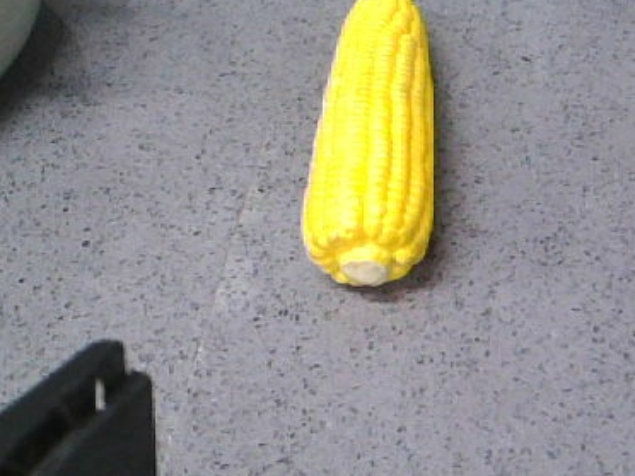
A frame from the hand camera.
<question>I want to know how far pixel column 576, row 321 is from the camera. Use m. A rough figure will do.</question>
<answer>0.32 metres</answer>
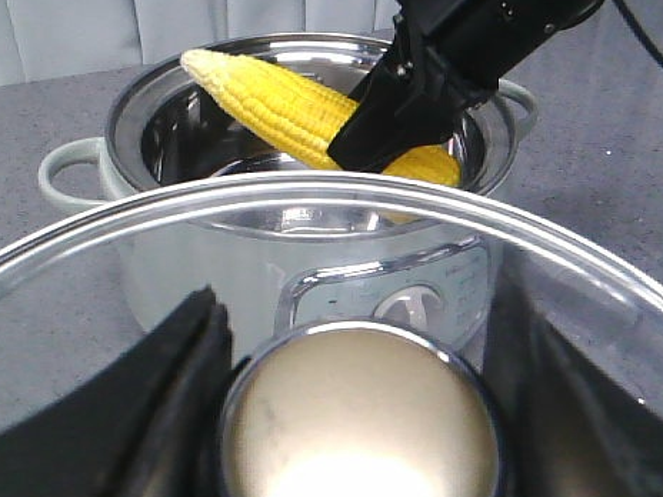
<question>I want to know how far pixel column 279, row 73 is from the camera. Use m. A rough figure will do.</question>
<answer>0.40 metres</answer>
